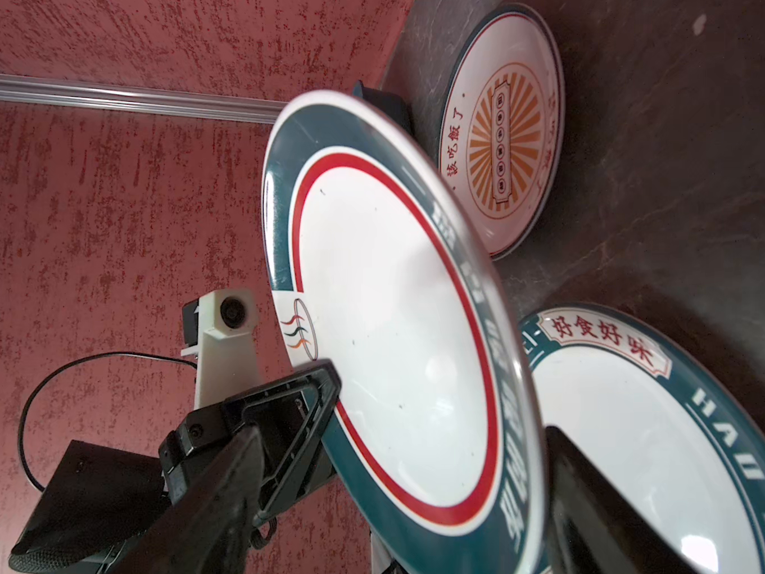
<question>Camera view: the lettered teal-rimmed plate at (634,400) left or right of the gripper? Format: JSON</question>
<answer>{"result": "right"}</answer>
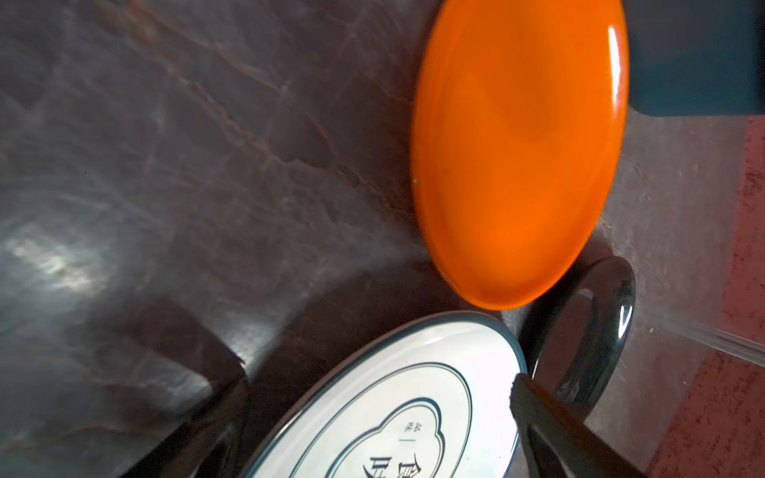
<question>Camera view: the orange plate at (522,102) left or right of the gripper? Format: JSON</question>
<answer>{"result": "right"}</answer>
